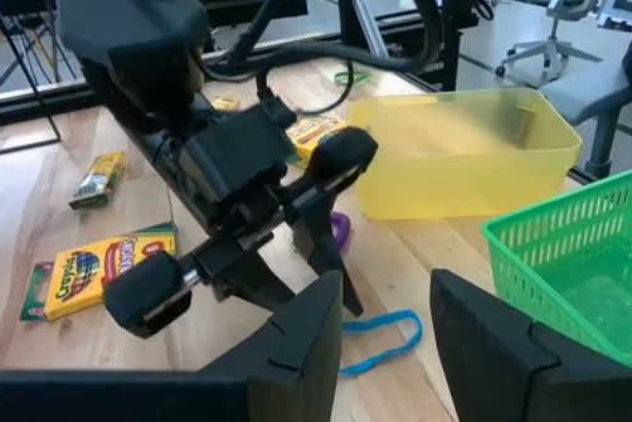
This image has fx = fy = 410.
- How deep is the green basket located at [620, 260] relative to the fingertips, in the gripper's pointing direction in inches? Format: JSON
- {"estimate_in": 7.1}
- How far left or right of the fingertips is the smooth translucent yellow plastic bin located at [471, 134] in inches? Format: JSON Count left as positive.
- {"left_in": -4.6}
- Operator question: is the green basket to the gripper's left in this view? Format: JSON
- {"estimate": false}
